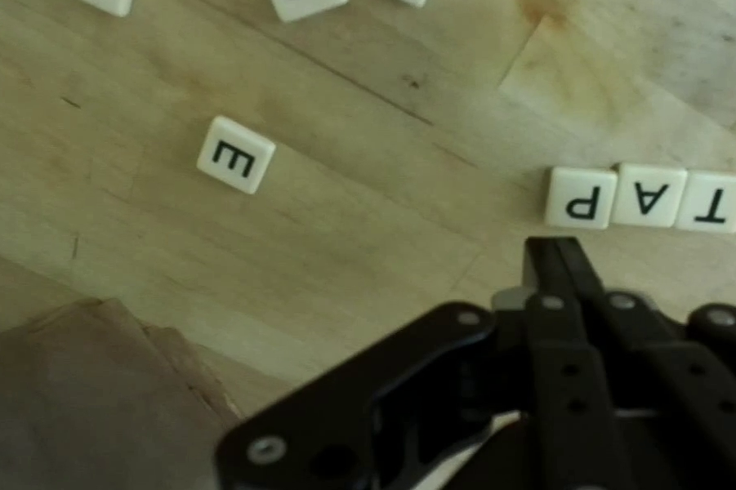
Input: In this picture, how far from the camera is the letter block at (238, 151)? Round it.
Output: Approximately 18 centimetres
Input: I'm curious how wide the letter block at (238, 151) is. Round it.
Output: Approximately 2 centimetres
